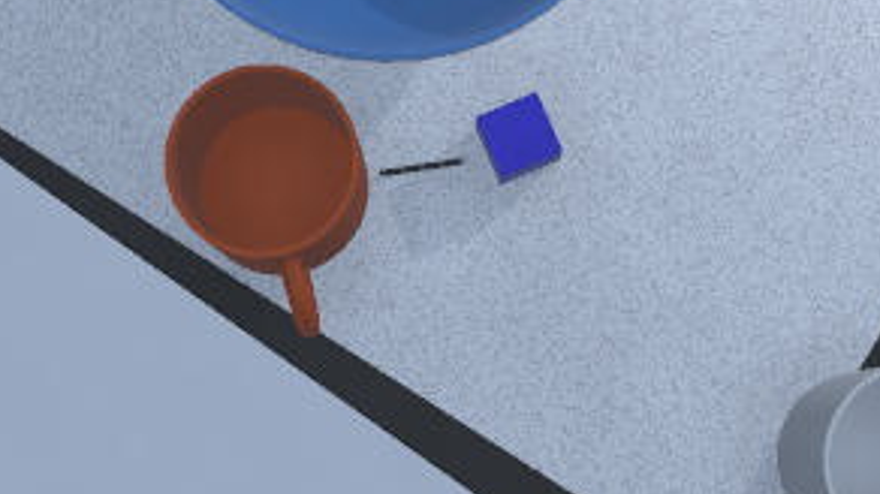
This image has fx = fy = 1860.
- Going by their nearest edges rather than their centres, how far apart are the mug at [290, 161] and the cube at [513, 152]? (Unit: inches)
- Approximately 2.4 inches
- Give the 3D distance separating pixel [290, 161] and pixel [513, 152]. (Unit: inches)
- Approximately 4.6 inches
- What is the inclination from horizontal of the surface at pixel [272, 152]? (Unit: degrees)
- Approximately 0 degrees
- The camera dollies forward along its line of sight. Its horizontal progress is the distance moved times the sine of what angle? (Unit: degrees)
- Approximately 5 degrees
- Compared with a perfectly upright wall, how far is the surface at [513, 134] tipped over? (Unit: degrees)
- Approximately 90 degrees
